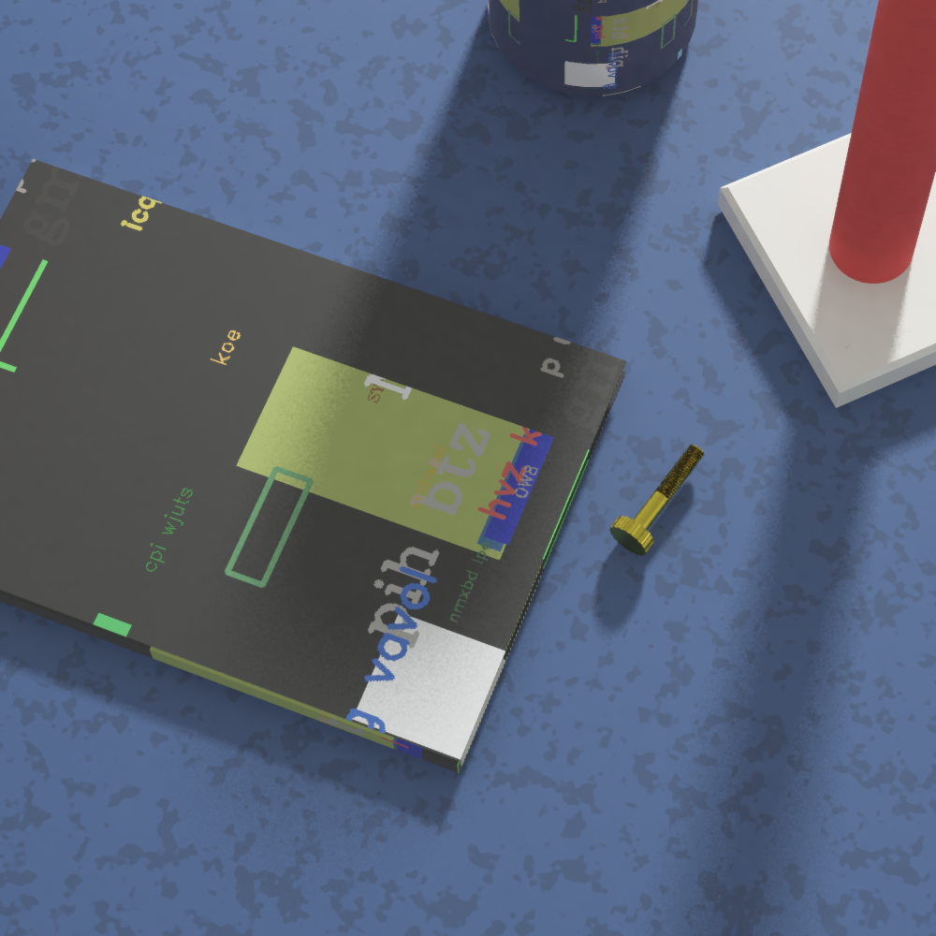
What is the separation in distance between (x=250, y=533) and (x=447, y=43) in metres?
0.203

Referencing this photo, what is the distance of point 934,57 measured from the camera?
28.80 inches

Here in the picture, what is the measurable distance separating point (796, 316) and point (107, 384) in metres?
0.230

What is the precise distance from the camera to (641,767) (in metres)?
0.802

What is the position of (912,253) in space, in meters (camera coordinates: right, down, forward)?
(0.147, -0.071, 0.848)

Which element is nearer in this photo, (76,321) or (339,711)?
(339,711)

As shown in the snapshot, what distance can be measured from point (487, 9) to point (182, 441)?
0.201 meters

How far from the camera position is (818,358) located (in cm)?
84.5

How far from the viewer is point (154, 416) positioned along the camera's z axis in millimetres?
847

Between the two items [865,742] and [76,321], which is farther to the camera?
[76,321]

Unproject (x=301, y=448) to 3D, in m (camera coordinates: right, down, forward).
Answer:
(-0.054, -0.006, 0.841)

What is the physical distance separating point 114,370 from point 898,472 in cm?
26.1

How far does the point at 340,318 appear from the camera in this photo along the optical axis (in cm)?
86.0

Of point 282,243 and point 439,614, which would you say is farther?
point 282,243

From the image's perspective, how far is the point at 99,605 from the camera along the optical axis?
2.689 ft

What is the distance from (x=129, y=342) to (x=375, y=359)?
3.27 inches

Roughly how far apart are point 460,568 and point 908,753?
152mm

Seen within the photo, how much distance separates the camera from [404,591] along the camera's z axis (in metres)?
0.819

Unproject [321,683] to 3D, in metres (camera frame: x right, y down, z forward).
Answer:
(-0.046, 0.068, 0.807)

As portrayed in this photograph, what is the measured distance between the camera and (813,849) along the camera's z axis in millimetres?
789

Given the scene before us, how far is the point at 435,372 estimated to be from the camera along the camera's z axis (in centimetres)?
85.1
